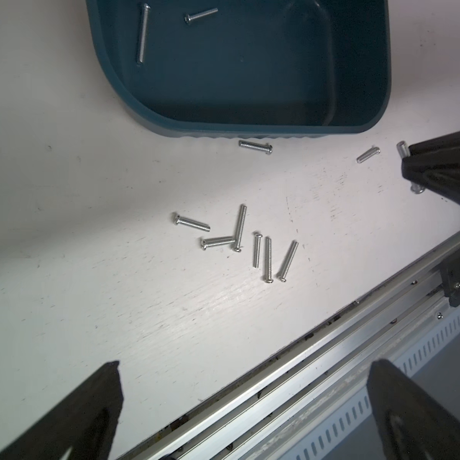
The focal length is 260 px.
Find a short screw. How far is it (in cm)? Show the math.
Pixel: (257, 242)
Endpoints: (256, 267), (258, 232)
Apparent size = sqrt((258 - 256)**2 + (267 - 232)**2) = 35 px
True size ~ 3.4 cm
Depth = focal length * true size / apparent size = 260 * 3.4 / 35 = 25.3 cm
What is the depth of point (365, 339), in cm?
33.2
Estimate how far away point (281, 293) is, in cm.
27.9
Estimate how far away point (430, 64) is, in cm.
36.2
